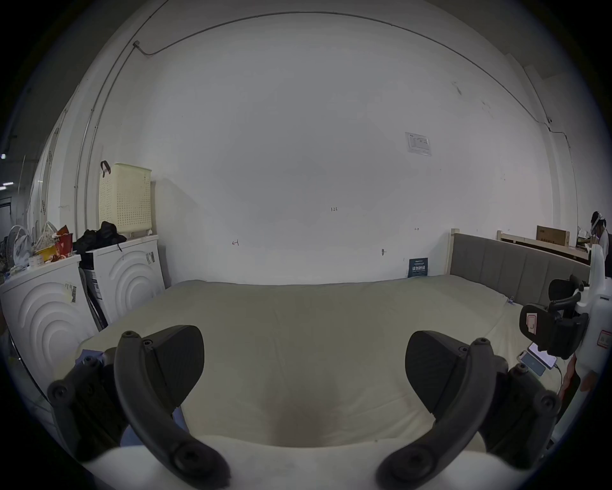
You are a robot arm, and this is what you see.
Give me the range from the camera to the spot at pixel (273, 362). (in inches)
Approximately 17.9 in.
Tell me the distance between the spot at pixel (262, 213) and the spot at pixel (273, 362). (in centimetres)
Roughly 85.5 cm.
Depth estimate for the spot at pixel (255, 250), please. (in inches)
The spot at pixel (255, 250) sits about 44.2 in away.
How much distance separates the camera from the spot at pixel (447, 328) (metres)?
I'd say 0.509 m.
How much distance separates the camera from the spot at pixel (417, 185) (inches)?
Maybe 41.9 in.
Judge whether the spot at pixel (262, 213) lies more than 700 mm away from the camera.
Yes
